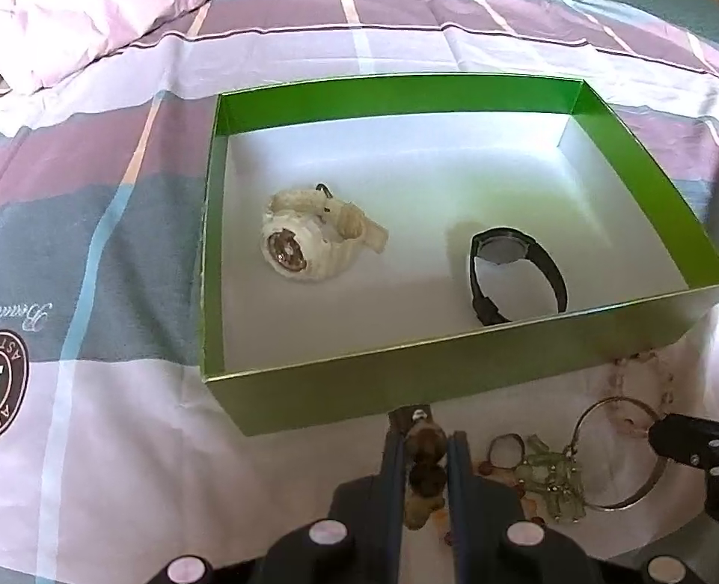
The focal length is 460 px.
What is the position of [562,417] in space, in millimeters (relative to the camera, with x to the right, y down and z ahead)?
(112, 69, 231)

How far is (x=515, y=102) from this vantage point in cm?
32.0

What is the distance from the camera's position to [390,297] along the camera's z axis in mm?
274

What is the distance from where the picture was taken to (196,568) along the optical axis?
0.217 ft

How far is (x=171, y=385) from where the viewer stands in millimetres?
241

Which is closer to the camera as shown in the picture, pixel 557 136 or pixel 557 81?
pixel 557 81

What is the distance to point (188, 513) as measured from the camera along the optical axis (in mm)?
202

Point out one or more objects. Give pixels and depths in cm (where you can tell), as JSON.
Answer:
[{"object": "black watch", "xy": [517, 280], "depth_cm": 28.2}, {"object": "green box", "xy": [349, 394], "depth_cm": 20.3}, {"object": "cream watch", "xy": [311, 236], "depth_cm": 25.3}, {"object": "dark brown bead bracelet", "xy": [425, 480]}]

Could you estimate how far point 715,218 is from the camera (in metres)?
0.33

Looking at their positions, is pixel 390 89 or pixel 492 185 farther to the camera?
pixel 492 185

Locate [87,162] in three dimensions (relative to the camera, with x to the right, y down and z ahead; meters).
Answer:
(-0.249, -0.120, 0.354)

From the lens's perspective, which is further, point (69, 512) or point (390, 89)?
point (390, 89)

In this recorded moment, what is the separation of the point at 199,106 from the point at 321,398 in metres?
0.33

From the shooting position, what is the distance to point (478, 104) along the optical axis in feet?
1.05

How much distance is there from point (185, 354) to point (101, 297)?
82 mm

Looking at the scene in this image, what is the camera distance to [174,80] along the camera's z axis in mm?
421

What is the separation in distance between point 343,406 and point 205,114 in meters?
0.31

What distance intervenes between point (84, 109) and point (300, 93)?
29.1 centimetres
